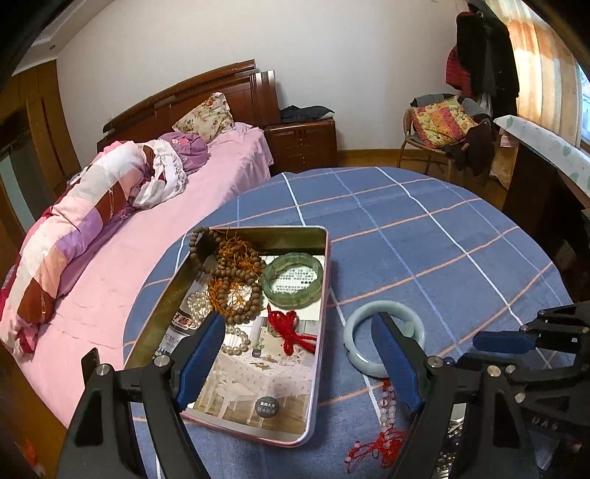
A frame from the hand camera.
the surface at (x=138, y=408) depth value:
0.136 meters
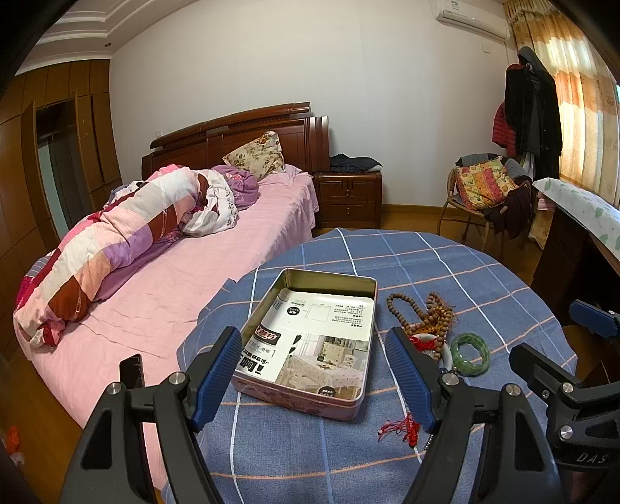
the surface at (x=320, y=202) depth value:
1.861 meters
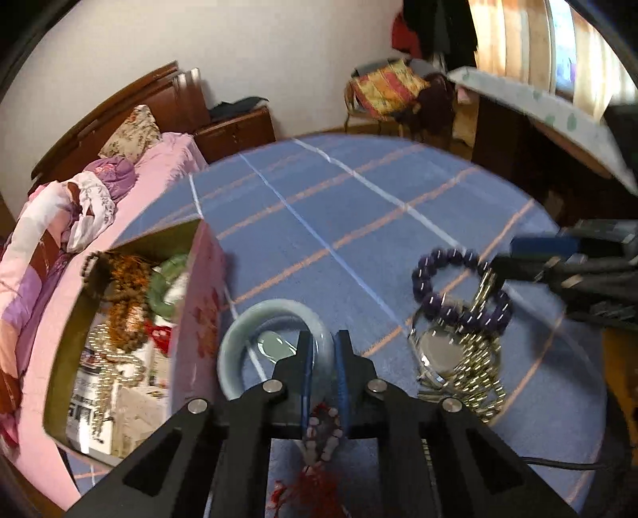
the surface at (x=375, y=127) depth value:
1.696 meters
